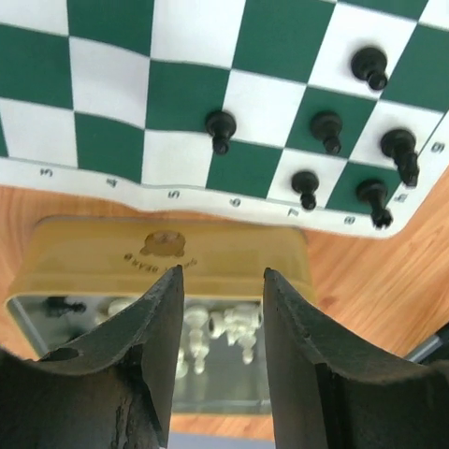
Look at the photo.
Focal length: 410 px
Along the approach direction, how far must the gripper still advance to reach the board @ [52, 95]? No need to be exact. 9 centimetres
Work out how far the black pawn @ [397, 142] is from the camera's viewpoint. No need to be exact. 21 centimetres
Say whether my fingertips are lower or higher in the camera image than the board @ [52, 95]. Lower
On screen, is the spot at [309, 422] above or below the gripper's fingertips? Below
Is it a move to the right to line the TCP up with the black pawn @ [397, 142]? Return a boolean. True
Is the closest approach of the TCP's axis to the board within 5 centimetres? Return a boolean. False
